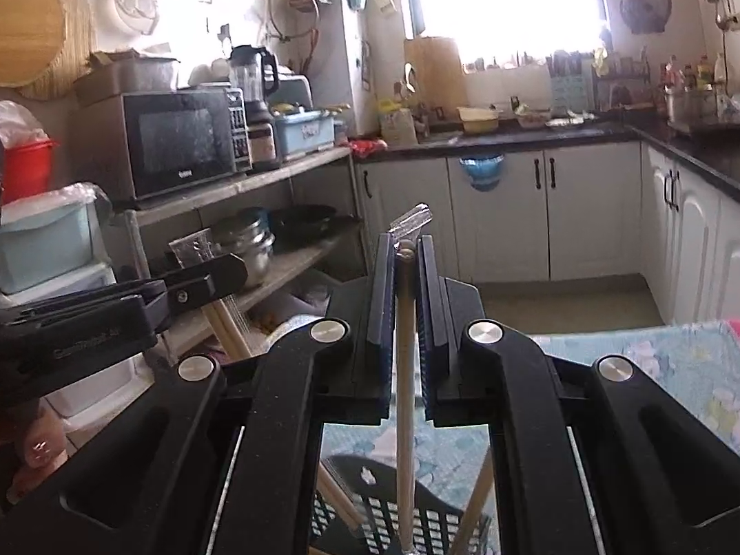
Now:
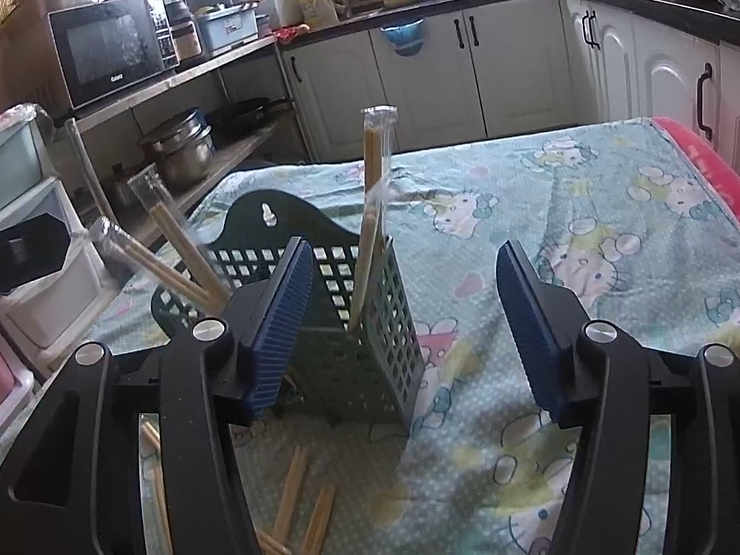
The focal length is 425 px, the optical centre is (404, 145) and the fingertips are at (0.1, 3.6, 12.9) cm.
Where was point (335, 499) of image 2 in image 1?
out of view
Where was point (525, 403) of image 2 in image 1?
out of view
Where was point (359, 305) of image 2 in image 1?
out of view
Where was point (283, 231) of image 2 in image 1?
[382, 490]
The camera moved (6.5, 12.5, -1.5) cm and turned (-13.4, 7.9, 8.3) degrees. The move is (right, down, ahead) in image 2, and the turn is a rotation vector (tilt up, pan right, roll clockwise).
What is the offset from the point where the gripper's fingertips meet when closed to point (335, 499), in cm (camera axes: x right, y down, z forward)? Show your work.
In image 1: out of view, so can't triangulate
Depth by eye: about 19.6 cm
Right of the camera: about -4.4 cm
Down from the camera: about 22.5 cm
Offset = (right, down, depth) - fingertips = (-4.4, 22.5, 19.6) - (0.1, 3.6, 12.9) = (-4.5, 18.9, 6.7) cm
Between the fingers? no
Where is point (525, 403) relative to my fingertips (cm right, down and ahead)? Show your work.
In image 1: out of view, so can't triangulate
Depth by eye: about 23.1 cm
Right of the camera: about 7.9 cm
Down from the camera: about 16.9 cm
Offset = (right, down, depth) - fingertips = (7.9, 16.9, 23.1) - (0.1, 3.6, 12.9) = (7.8, 13.3, 10.2) cm
Between the fingers? no
